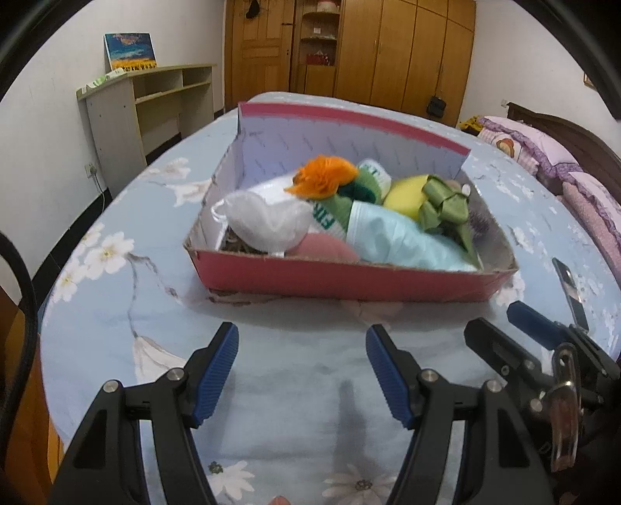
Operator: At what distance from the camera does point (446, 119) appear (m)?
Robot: 2.122
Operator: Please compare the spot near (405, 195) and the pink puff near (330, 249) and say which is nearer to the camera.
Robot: pink puff
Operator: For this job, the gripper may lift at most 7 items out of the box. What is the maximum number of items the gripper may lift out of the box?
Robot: The gripper may lift at most 7 items out of the box.
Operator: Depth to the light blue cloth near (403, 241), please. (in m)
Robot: 0.175
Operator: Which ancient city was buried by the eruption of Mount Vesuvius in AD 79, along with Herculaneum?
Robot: Pompeii
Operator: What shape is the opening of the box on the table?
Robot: Rectangular
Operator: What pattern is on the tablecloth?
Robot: White flowers on branches
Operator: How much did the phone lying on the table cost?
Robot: The photo can't show what the phone cost, so I can't tell.
